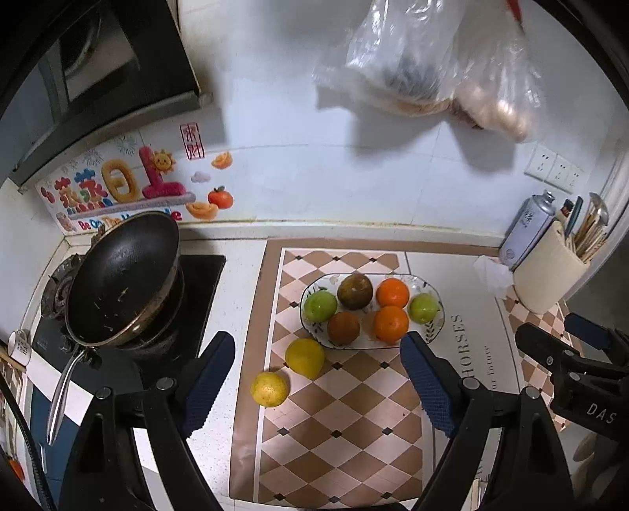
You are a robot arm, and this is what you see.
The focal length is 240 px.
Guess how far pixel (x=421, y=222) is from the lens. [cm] Pixel (x=421, y=222) appears at a camera distance of 53.5 cm.
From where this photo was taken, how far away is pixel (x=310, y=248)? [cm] Pixel (x=310, y=248) lies at roughly 55.2 cm from the camera.
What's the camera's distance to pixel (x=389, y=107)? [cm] Pixel (x=389, y=107) is at a depth of 29.6 cm.
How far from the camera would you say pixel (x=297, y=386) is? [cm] Pixel (x=297, y=386) appears at a camera distance of 36.2 cm.
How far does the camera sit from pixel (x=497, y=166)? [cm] The image puts pixel (x=497, y=166) at a depth of 38.2 cm.
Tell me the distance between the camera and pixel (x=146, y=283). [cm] Relative to the camera, pixel (x=146, y=283) sits at a depth of 41.6 cm.
